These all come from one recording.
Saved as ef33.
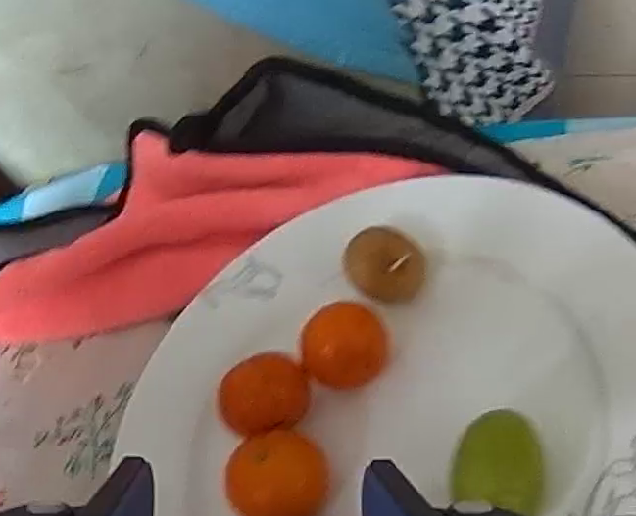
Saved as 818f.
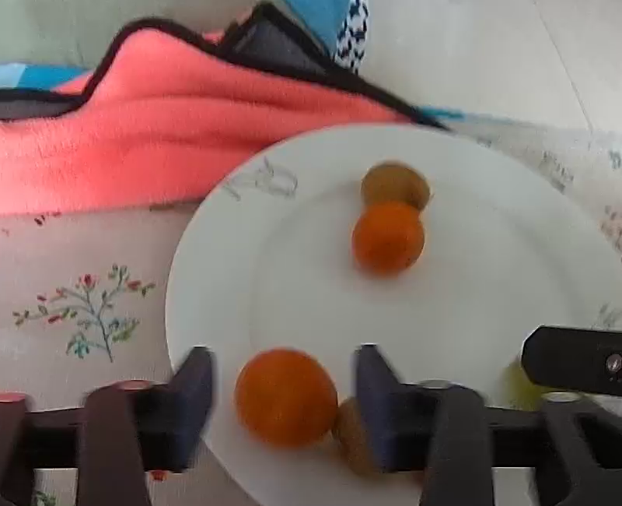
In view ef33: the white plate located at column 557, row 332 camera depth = 227 millimeters
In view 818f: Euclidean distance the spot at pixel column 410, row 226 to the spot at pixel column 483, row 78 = 867 millimeters
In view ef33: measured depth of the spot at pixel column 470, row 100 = 435 millimeters
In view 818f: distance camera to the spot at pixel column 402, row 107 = 289 millimeters
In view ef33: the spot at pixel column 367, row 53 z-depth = 339 millimeters
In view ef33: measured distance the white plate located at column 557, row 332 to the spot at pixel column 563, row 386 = 20 millimeters
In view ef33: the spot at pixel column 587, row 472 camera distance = 194 millimeters
